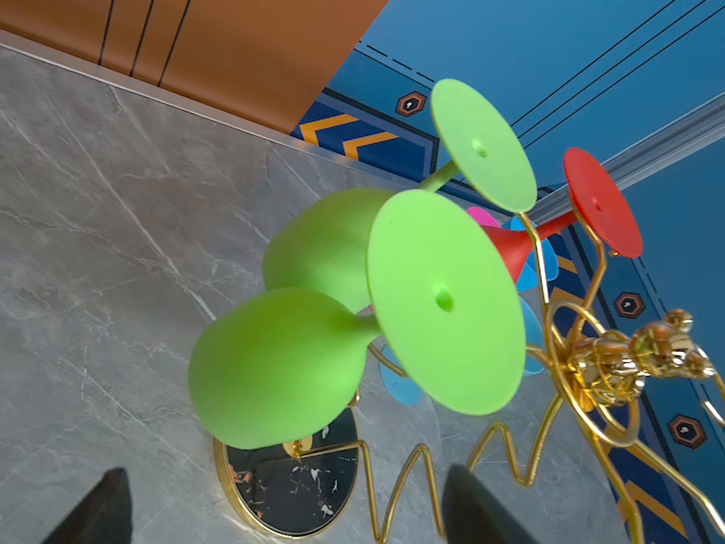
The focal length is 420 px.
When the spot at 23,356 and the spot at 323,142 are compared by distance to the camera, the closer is the spot at 23,356.
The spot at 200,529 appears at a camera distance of 345 mm.
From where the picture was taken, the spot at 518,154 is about 248 mm away.
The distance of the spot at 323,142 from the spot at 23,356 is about 496 mm.
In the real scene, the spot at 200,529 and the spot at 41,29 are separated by 516 mm, point to point.
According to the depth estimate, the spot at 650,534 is 789 mm from the camera.
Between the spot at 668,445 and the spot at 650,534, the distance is 137 mm.
